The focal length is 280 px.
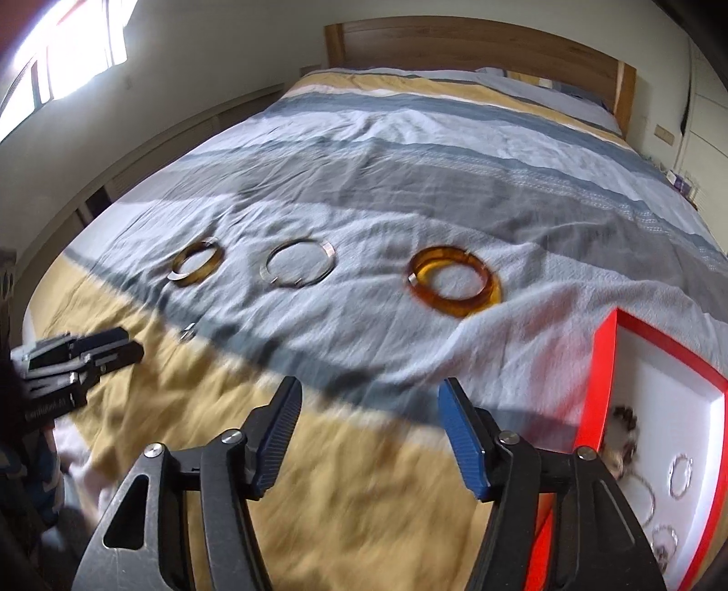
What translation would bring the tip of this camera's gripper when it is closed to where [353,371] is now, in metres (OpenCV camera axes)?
(-0.012, 0.004, 0.053)

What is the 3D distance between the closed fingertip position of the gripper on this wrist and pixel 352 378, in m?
0.05

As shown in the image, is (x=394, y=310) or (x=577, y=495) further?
(x=394, y=310)

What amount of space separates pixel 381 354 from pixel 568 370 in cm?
14.1

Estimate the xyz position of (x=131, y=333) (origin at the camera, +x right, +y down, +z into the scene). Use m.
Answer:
(-0.251, 0.024, 0.216)

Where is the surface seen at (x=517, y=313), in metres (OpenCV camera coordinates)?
(0.115, 0.003, 0.200)

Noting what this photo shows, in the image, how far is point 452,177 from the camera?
13.62 inches

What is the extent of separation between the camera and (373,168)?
0.37 m

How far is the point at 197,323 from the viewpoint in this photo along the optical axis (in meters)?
0.22

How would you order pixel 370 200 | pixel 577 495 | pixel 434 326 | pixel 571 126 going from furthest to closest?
pixel 571 126 > pixel 370 200 > pixel 434 326 > pixel 577 495

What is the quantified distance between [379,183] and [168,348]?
307mm

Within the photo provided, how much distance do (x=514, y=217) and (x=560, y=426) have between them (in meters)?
0.23

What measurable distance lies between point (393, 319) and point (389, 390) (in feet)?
0.18

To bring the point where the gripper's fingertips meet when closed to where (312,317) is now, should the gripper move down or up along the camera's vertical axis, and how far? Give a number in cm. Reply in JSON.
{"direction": "up", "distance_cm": 3.1}

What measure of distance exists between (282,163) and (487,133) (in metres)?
0.45

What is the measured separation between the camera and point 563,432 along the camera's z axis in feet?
0.46

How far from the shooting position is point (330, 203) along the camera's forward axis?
12.45 inches

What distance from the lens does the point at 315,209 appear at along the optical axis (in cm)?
31.2

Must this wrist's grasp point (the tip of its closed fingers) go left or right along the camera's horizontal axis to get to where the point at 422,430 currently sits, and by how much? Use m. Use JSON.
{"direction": "right", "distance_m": 0.030}

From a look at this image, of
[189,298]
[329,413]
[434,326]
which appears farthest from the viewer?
[189,298]

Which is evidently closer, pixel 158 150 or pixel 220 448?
pixel 220 448

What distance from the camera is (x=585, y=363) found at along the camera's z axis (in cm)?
16.7

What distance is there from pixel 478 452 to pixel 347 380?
0.385 feet

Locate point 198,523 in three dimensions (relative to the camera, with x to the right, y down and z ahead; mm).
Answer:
(-104, 129, 109)

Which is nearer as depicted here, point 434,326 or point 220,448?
point 220,448

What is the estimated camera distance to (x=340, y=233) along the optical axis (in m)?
0.28

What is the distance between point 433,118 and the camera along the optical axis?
57.7cm
